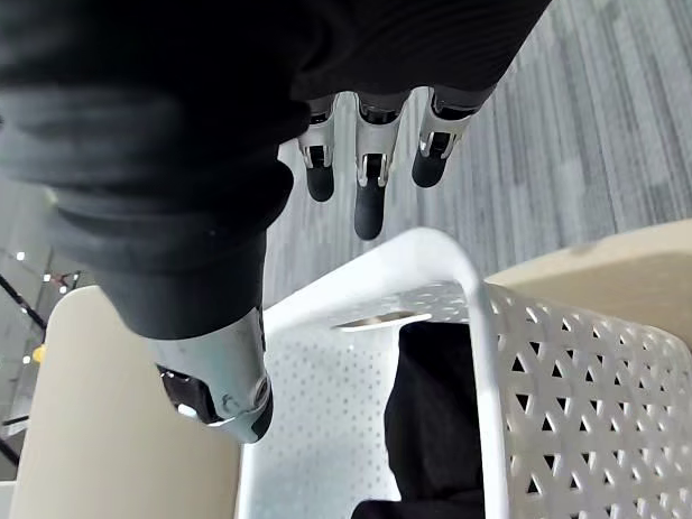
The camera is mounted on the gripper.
> Pick the farther one: the spot at x=317, y=355 or the spot at x=65, y=59.
spot at x=317, y=355
> Pick the farther one: the spot at x=432, y=121 or the spot at x=313, y=39.
spot at x=432, y=121
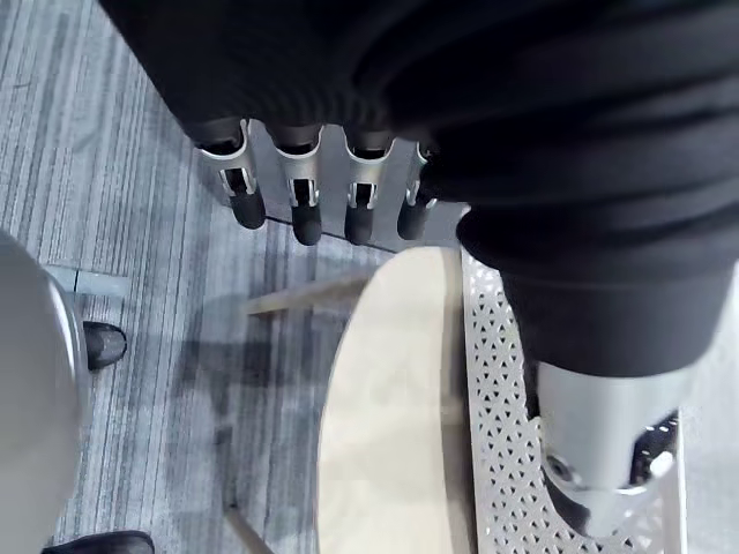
> Pick the farther one: the spot at x=641, y=477 or the spot at x=277, y=248.
spot at x=277, y=248
> Pick the farther one: the spot at x=262, y=451 or the spot at x=276, y=100.
spot at x=262, y=451
